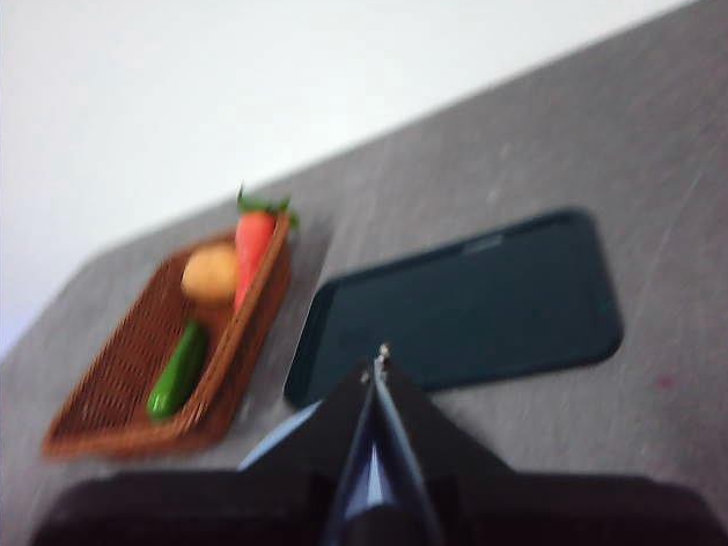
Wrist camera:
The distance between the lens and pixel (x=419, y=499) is 0.078 meters.
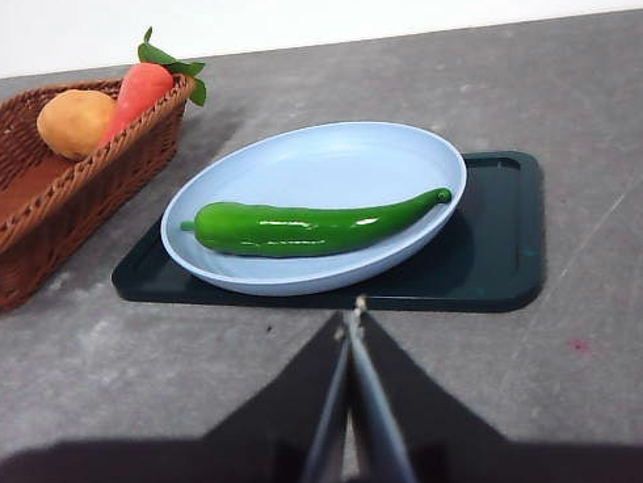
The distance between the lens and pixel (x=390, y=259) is 0.312 meters.
